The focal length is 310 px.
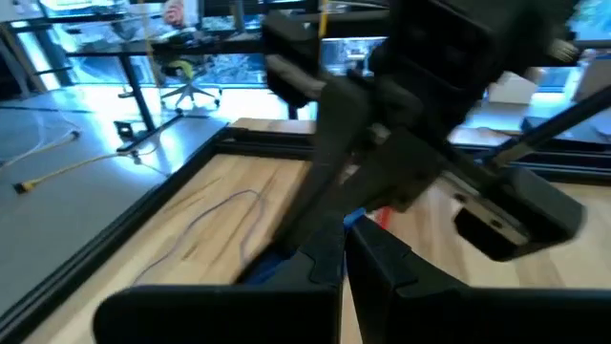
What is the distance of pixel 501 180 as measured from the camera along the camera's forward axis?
0.135 metres

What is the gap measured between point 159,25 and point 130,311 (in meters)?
2.881

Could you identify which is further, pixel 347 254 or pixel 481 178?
pixel 481 178

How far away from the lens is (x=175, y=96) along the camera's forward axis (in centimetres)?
320.3

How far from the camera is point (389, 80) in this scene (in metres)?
0.151

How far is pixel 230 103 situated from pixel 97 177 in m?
1.494

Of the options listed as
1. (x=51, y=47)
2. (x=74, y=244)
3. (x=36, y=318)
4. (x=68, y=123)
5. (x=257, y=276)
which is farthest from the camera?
(x=51, y=47)

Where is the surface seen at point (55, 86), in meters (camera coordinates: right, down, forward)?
(-2.978, -1.043, 3.604)

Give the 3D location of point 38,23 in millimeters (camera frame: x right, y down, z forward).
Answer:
(-2877, -1616, 3267)

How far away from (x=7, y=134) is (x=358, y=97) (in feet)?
13.217

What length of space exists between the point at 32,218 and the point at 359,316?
2.400 meters

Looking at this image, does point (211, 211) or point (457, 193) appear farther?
point (211, 211)

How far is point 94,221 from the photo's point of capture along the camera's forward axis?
1755 millimetres

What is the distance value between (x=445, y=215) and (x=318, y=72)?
0.332 metres

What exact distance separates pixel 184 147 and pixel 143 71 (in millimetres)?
1126

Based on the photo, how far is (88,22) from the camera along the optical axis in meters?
2.132

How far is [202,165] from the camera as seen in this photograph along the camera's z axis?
1.933 ft

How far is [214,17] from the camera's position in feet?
9.437

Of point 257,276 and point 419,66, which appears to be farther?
point 419,66

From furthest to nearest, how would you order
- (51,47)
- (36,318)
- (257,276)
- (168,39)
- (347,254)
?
(51,47) → (168,39) → (36,318) → (257,276) → (347,254)

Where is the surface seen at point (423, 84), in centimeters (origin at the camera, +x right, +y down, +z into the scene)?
(5.6, -4.4, 14.9)

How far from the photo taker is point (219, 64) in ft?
10.947

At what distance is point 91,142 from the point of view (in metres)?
2.694
